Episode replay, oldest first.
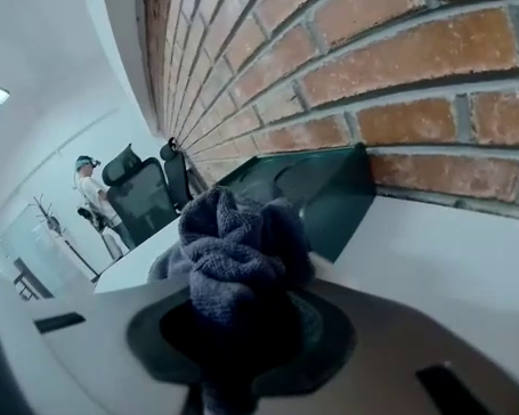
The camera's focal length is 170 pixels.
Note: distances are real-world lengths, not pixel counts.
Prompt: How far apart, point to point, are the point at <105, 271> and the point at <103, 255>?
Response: 2864 mm or so.

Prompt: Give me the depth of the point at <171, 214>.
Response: About 932 mm.

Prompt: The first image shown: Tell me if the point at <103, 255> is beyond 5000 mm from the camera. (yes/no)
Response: No.

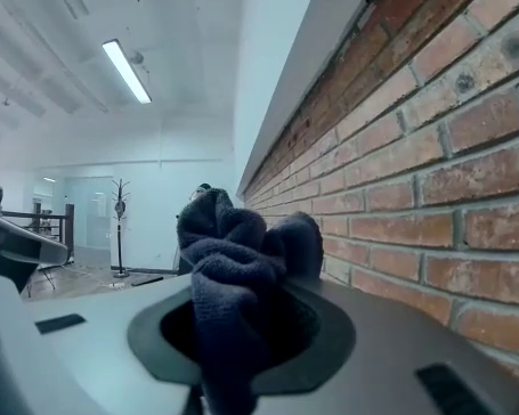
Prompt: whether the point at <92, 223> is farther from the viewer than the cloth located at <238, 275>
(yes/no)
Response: Yes.

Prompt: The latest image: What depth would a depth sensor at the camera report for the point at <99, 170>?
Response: Approximately 2772 mm.

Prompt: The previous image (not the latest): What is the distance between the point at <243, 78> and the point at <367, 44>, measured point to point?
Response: They're about 225 mm apart.

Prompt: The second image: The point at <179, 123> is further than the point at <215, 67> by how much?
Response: Just about 1092 mm.

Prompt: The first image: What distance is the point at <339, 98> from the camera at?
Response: It's 171 mm away.

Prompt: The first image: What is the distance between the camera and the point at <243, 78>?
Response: It's 262 mm away.

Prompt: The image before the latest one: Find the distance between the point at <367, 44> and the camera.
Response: Its depth is about 104 mm.

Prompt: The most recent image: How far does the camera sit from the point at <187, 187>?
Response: The camera is 3048 mm from the point at <187, 187>.

